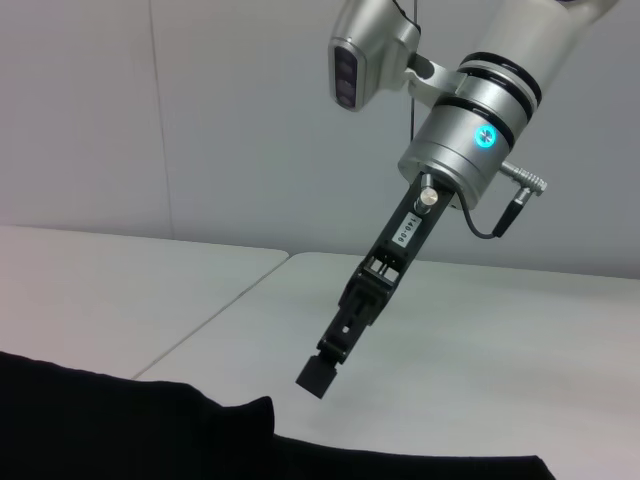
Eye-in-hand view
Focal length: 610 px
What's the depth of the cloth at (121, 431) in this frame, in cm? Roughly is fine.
45 centimetres.

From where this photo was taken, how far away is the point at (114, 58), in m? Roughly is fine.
0.90 metres.

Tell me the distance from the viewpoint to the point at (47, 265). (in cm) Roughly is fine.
85 centimetres.

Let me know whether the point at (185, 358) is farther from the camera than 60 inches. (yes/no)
No.

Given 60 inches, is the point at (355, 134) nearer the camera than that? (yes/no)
Yes.

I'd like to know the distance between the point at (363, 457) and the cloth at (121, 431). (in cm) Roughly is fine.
18 centimetres.

